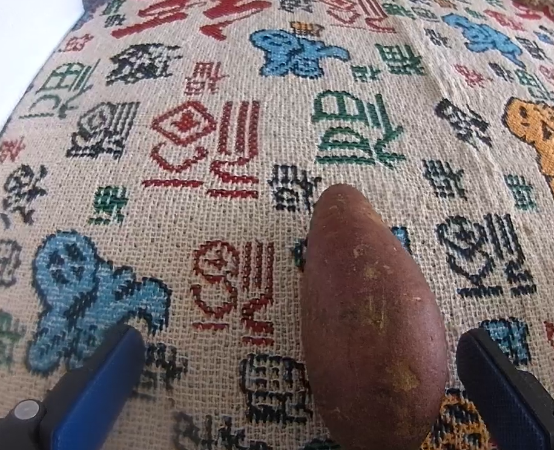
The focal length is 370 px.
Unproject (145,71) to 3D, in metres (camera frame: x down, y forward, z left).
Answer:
(-0.088, 0.193, 0.077)

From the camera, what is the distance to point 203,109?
17.5cm

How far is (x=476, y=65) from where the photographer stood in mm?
217

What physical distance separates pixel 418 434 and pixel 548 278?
0.101 m

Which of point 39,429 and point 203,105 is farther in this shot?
point 203,105

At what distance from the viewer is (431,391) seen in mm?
77

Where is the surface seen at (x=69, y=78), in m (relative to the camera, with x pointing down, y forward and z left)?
(-0.089, 0.193, 0.129)

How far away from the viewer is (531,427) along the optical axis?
0.060 meters

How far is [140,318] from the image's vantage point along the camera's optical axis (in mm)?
117

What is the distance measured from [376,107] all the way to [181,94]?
3.97 inches

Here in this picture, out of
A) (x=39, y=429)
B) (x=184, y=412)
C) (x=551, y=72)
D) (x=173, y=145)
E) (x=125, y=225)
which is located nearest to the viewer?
(x=39, y=429)

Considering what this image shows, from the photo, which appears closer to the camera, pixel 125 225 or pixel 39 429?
pixel 39 429

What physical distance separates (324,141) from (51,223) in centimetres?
12.4

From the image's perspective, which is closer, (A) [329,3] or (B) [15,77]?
(B) [15,77]

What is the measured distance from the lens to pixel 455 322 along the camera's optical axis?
0.120 metres

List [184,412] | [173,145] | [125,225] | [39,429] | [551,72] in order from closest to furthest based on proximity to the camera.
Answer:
[39,429]
[184,412]
[125,225]
[173,145]
[551,72]

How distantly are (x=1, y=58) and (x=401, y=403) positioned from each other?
0.243 meters

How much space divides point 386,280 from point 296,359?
43 millimetres

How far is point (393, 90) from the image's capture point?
7.50 inches

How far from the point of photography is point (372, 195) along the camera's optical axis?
149 mm

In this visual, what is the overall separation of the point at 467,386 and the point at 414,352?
3.5 centimetres

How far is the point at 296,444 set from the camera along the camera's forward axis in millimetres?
98

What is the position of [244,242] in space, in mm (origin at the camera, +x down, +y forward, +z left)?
(6, 135, 12)
